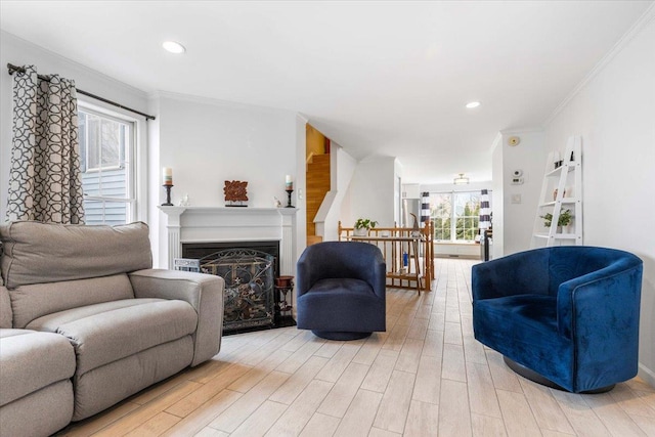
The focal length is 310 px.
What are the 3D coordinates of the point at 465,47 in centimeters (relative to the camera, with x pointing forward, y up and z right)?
(227, 124, 100)

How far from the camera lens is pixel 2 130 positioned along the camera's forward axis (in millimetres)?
2230

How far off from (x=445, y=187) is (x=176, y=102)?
8138mm

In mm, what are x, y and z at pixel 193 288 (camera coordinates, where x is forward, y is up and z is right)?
(2141, -477, -915)

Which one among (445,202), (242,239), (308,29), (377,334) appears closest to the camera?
(308,29)

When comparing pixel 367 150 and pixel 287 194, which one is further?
pixel 367 150

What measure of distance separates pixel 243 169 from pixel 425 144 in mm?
3103

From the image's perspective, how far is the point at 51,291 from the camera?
73.8 inches

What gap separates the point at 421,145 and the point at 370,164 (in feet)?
4.37

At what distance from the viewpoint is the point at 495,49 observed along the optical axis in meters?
2.30

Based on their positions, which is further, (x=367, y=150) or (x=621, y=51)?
(x=367, y=150)

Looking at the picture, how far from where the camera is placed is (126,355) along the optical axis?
168 centimetres

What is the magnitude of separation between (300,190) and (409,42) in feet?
6.73

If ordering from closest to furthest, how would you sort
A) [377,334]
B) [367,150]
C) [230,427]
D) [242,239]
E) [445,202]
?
[230,427] < [377,334] < [242,239] < [367,150] < [445,202]

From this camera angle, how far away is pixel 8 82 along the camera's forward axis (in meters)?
2.25

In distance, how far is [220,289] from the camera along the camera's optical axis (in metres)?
2.29

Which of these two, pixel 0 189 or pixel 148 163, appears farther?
pixel 148 163

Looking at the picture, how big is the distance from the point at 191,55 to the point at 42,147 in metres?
1.29

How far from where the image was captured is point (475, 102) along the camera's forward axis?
332 cm

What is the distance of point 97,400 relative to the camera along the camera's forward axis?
1.56 metres

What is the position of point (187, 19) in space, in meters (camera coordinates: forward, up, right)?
(2.00, 1.27, -0.89)

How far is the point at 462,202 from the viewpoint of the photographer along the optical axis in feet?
31.0

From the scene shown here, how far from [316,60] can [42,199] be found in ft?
7.56
